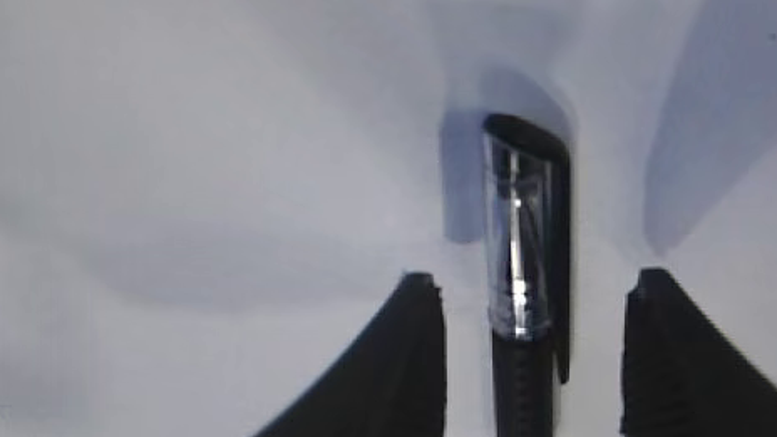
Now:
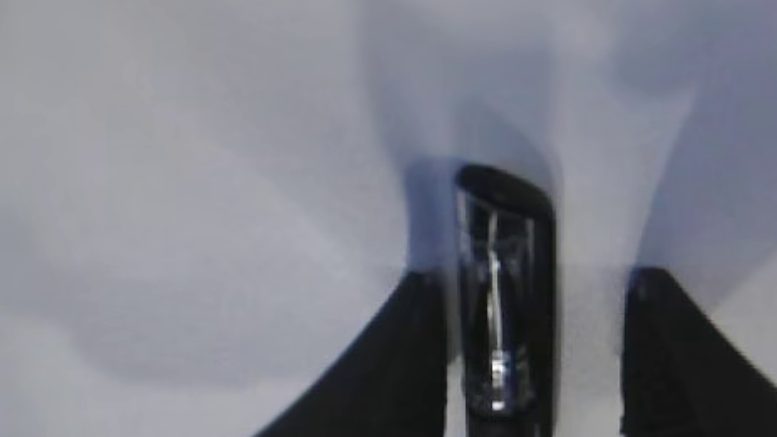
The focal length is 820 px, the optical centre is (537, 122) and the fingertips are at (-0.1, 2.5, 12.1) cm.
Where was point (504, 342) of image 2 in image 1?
[525, 273]
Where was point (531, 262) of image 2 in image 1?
[549, 200]
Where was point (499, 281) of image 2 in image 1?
[520, 218]
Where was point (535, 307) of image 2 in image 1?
[552, 241]
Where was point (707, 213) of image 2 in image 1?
[702, 161]
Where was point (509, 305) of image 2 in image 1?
[530, 240]
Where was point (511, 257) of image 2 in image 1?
[531, 194]
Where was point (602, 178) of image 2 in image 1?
[611, 127]
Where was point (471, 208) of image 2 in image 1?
[496, 150]
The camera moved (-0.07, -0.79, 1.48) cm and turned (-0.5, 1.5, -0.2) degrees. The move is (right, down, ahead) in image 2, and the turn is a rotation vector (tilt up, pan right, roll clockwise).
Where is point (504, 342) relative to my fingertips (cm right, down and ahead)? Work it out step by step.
Same point in image 1: (525, 273)
Lens distortion: small
Without the rotation = (525, 273) rotated by (0.5, -1.5, 0.2) degrees = (503, 266)
Parallax in y = 266 − 342 = -76 px
Pixels from centre = 266 − 122 = 144 px
Depth = (focal length × move down − pixels from centre × move ahead) / parallax = (820 × (-0.79) − 144 × 1.48) / (-76) = (-647.8 − 213.12) / (-76) = -860.92 / (-76) = 11.3 cm
Right of the camera = (x − centre x) × depth / focal length = (504 − 537) × 11.3 / 820 = -0.5 cm
Down from the camera = (y − centre y) × depth / focal length = (342 − 122) × 11.3 / 820 = 3.0 cm
Offset = (right, down, depth) − fingertips = (-0.5, 3.0, 11.3) − (-0.1, 2.5, 12.1) = (-0.4, 0.5, -0.8) cm
Would closing now pinch that exact spot? yes
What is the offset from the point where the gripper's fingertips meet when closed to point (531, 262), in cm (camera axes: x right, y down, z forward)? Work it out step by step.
Same point in image 1: (549, 200)
Lens distortion: small
Without the rotation = (549, 200) rotated by (0.5, -1.5, 0.2) degrees = (527, 193)
Parallax in y = 193 − 262 = -69 px
Pixels from centre = 193 − 122 = 71 px
Depth = (focal length × move down − pixels from centre × move ahead) / parallax = (820 × (-0.79) − 71 × 1.48) / (-69) = (-647.8 − 105.08) / (-69) = -752.88 / (-69) = 10.9 cm
Right of the camera = (x − centre x) × depth / focal length = (531 − 537) × 10.9 / 820 = -0.1 cm
Down from the camera = (y − centre y) × depth / focal length = (262 − 122) × 10.9 / 820 = 1.9 cm
Offset = (right, down, depth) − fingertips = (-0.1, 1.9, 10.9) − (-0.1, 2.5, 12.1) = (0.0, -0.6, -1.2) cm
Would closing now pinch that exact spot? maybe
